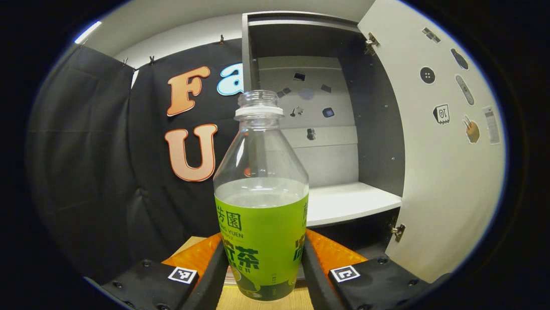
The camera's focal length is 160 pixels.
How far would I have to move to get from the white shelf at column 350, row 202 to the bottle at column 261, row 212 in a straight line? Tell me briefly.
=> Best guess: 352 mm.
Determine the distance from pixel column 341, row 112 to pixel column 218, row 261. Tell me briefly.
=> Straight line: 646 mm.
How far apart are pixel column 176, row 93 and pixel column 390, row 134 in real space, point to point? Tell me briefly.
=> 1009 mm
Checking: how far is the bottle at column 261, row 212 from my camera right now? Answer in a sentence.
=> I'd say 81 mm.
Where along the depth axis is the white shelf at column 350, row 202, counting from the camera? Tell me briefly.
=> 355 mm, roughly.
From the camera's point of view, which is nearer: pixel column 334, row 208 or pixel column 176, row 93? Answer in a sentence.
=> It looks like pixel column 334, row 208 is nearer.
